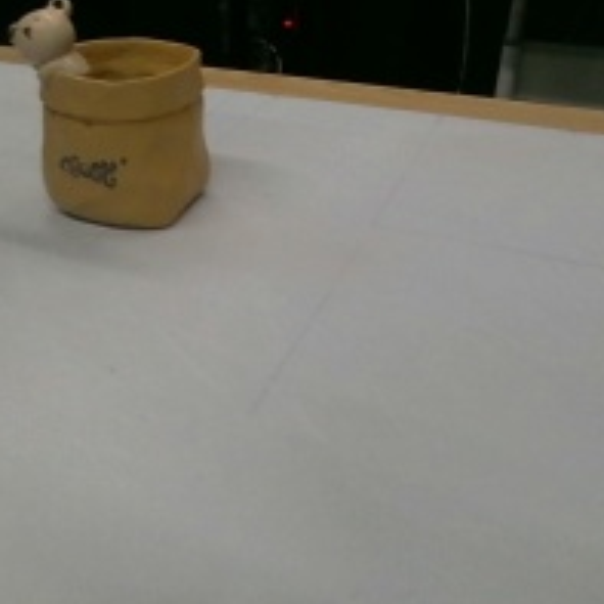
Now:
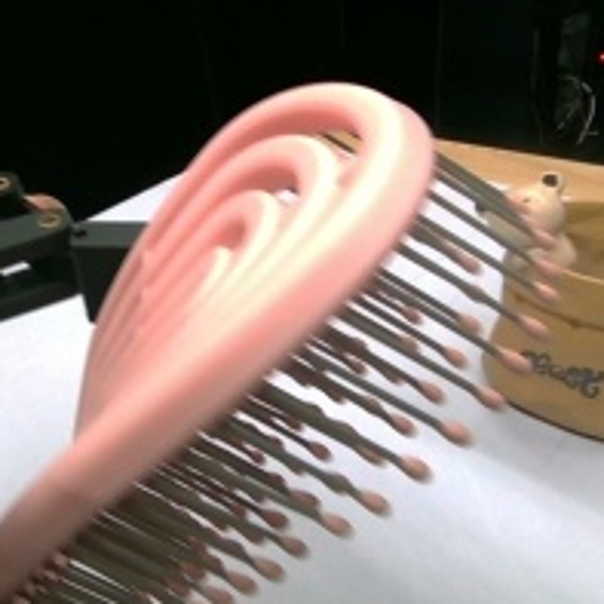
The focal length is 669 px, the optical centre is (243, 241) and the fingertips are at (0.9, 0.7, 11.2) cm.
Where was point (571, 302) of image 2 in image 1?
[77, 101]
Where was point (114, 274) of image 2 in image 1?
out of view
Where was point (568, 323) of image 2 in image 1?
[83, 123]
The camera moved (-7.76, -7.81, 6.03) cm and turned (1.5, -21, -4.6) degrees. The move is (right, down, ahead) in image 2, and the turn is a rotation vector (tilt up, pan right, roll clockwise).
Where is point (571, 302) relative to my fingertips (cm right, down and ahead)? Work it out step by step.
Same point in image 1: (77, 101)
Lens distortion: small
Corrected for the turn = (77, 101) rotated by (-1.5, 21, 4.6) degrees = (337, 119)
Disparity in x = 337 − 571 = -234 px
Pixels from centre = 337 − 243 = 94 px
Depth = (focal length × move right − pixels from centre × move ahead) ÷ disparity = (669 × (-7.76) − 94 × 6.03) ÷ (-234) = (-5191.44 − 566.82) ÷ (-234) = -5758.26 ÷ (-234) = 24.6 cm
Right of the camera = (x − centre x) × depth ÷ focal length = (571 − 243) × 24.6 ÷ 669 = 12.1 cm
Down from the camera = (y − centre y) × depth ÷ focal length = (302 − 241) × 24.6 ÷ 669 = 2.2 cm
Offset = (right, down, depth) − fingertips = (12.1, 2.2, 24.6) − (0.9, 0.7, 11.2) = (11.2, 1.5, 13.4) cm
Is that point where the fingertips would close? no
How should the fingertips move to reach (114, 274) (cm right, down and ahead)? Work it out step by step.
Same point in image 1: out of view, so can't triangulate
Depth by eye ≈ 15.5 cm
Right of the camera = (x − centre x) × depth ÷ focal length = (114 − 243) × 15.5 ÷ 669 = -3.0 cm
Down from the camera = (y − centre y) × depth ÷ focal length = (274 − 241) × 15.5 ÷ 669 = 0.8 cm
Offset = (right, down, depth) − fingertips = (-3.0, 0.8, 15.5) − (0.9, 0.7, 11.2) = (-3.9, 0.1, 4.3) cm
Is that point where the fingertips would close? no
